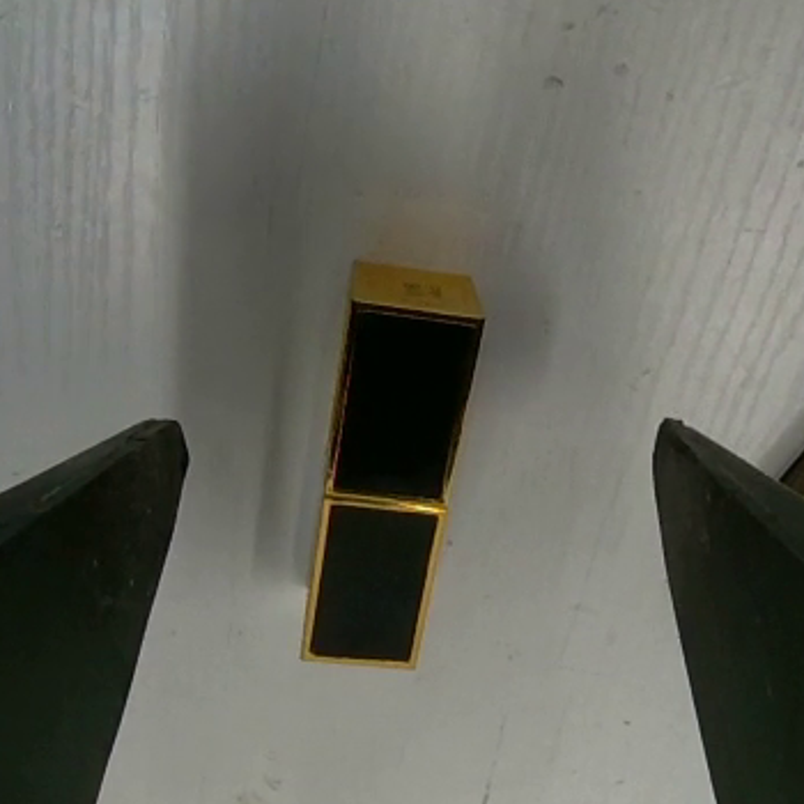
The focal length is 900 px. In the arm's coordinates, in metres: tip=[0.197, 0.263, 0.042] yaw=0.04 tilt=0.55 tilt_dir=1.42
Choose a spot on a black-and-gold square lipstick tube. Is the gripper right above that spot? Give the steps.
Black-and-gold square lipstick tube: at (391, 495)
Where the gripper would land: (412, 427)
Error right in the image ≈ -0.004 m
Error up in the image ≈ -0.013 m
Image right, in the arm's axes = (cos(yaw), sin(yaw)) = (cos(0.04), sin(0.04)) = (0.999, 0.040)
Image up, in the arm's axes = (-sin(yaw), cos(yaw)) = (-0.040, 0.999)
Move = error right * image right + error up * image up = -0.004 * (0.999, 0.040) + (-0.013) * (-0.040, 0.999) = (-0.003, -0.013) m
Target = tip + move = (0.197, 0.263) + (-0.003, -0.013) = (0.194, 0.250) m
Length of the move = sqrt((-0.003)^2 + (-0.013)^2) = 0.013 m
Lined up (within 0.02 m)? 0.013 < 0.02, so yes
